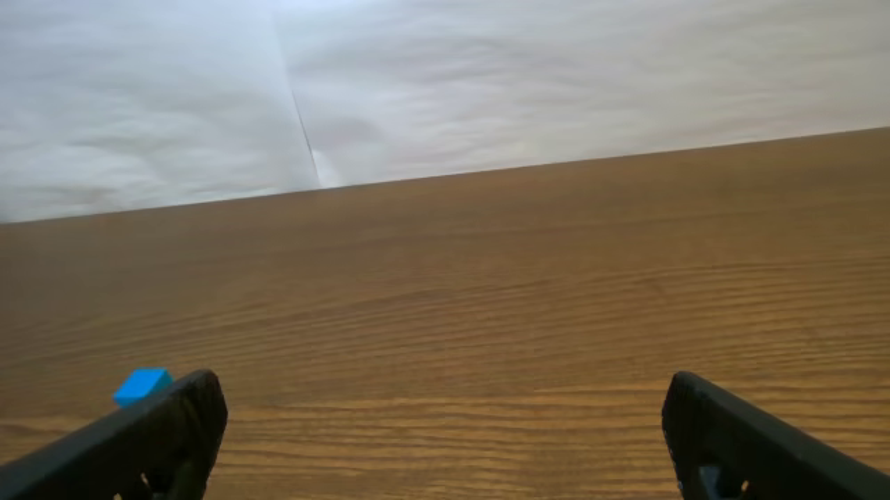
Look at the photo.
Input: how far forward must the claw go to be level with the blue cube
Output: About 17.3 centimetres along the axis.
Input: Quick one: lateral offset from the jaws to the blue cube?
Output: 22.1 centimetres to the left or so.
